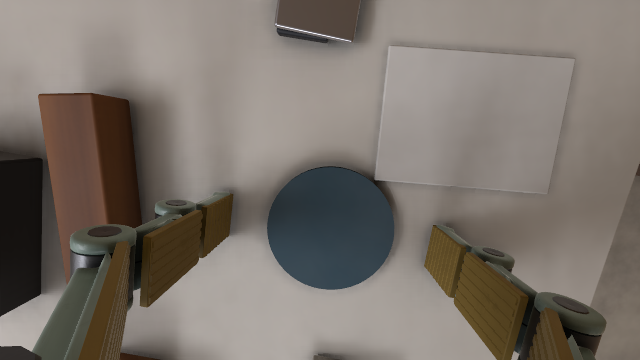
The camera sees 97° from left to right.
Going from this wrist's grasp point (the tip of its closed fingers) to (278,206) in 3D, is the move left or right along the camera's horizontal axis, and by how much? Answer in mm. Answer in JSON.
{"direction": "left", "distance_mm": 36}

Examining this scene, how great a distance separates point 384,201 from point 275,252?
8.6 cm

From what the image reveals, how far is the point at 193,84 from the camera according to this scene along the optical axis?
196 mm

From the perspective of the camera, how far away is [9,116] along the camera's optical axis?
20.4 cm

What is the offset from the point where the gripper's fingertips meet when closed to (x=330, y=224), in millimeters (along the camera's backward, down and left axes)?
(-3, -7, -1)

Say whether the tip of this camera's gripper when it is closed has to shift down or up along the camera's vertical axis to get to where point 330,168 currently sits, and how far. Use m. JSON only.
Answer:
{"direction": "up", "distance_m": 0.046}

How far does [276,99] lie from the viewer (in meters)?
0.195

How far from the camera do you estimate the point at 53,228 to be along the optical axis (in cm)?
21.6

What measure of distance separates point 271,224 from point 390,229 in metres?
0.084

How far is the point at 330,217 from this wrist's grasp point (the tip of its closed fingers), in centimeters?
1.2

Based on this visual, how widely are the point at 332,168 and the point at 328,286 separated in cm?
8.7

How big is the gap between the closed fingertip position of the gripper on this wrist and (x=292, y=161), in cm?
5.8

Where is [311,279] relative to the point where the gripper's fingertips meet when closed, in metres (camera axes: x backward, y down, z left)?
(-0.010, 0.034, 0.013)

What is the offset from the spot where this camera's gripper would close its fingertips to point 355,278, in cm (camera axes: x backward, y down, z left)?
(-0.9, 3.3, -1.9)

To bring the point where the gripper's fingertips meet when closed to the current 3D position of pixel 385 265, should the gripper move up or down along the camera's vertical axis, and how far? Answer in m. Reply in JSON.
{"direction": "down", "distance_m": 0.025}

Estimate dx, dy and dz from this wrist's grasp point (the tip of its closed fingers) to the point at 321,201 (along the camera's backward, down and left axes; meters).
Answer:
(-0.001, -0.023, 0.005)

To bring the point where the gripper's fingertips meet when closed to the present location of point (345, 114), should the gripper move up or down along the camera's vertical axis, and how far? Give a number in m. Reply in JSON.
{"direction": "up", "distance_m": 0.083}

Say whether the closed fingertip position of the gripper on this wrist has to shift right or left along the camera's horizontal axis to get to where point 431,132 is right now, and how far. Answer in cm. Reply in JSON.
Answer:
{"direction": "right", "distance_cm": 6.9}

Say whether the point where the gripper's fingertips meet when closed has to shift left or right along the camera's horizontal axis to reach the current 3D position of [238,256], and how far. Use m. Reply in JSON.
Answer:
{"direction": "left", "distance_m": 0.068}

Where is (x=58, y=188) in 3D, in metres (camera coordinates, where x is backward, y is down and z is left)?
(-0.177, 0.005, 0.163)
